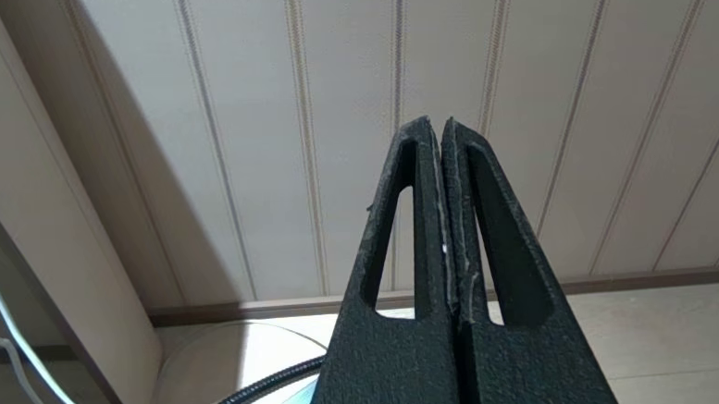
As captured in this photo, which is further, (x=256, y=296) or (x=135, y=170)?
(x=256, y=296)

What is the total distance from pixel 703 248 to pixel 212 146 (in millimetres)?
964

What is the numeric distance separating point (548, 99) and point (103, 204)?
731mm

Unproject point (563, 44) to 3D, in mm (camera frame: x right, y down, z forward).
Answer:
(281, -217, 797)

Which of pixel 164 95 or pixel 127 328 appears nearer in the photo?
pixel 164 95

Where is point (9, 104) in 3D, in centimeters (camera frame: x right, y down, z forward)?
(-41.2, -11.7, 71.0)

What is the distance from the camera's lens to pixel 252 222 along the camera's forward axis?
3.489ft

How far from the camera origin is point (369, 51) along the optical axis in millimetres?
803

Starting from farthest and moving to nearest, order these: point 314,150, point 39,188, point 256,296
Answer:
point 256,296 → point 314,150 → point 39,188

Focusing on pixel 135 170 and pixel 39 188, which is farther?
pixel 135 170

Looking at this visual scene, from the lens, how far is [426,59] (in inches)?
32.11

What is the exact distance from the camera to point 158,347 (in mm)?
1207

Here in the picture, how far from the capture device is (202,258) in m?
1.135

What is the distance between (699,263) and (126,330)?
1.113 meters

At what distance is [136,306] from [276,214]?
1.016ft

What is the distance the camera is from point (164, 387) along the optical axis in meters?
1.166

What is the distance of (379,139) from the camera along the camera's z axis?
927 millimetres

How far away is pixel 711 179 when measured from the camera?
3.309 feet

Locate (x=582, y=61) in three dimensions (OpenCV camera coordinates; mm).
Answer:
(315, -198, 817)

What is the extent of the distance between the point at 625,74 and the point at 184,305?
940 mm

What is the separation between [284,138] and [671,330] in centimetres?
85.8

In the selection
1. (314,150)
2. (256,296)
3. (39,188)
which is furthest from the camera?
(256,296)

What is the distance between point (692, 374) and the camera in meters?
1.125
